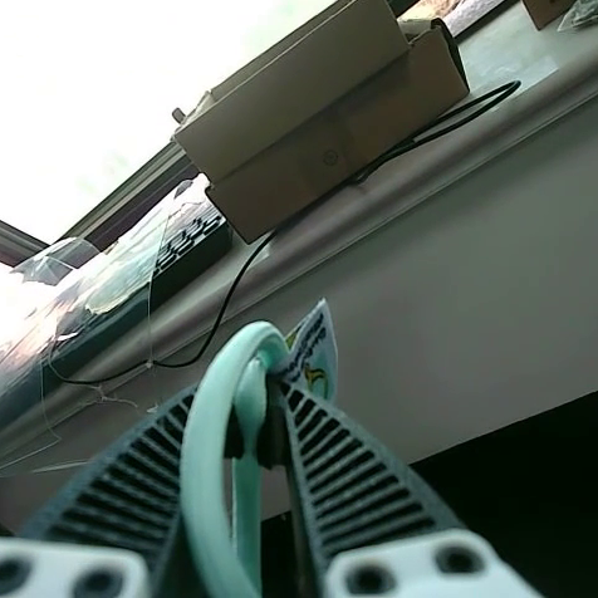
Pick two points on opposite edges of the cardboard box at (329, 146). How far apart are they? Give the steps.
Actual size: about 18.1 cm
Edges: (233, 225), (454, 45)
Size in pixels = sqrt((454 - 233)^2 + (225 - 45)^2) = 285 px
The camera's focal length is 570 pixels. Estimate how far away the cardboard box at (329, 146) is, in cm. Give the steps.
Depth = focal length * actual size / size in pixels = 570 * 18.1 / 285 = 36.2 cm
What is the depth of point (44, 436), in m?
0.50
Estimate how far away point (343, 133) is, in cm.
37.0
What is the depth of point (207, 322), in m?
0.42
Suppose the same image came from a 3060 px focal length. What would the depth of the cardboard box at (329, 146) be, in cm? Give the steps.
Depth = focal length * actual size / size in pixels = 3060 * 18.1 / 285 = 194.3 cm
